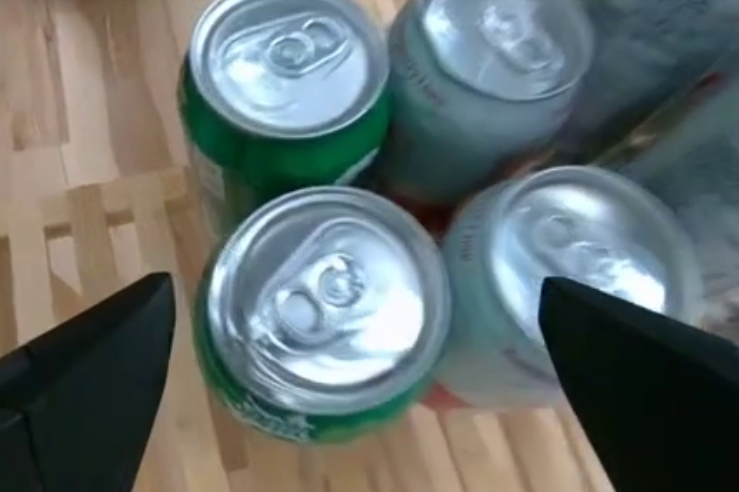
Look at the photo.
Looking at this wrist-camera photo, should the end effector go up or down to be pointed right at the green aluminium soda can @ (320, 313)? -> down
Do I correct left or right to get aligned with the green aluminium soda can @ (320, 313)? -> left
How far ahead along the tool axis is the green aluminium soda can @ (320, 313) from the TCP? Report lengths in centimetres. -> about 1.1 cm
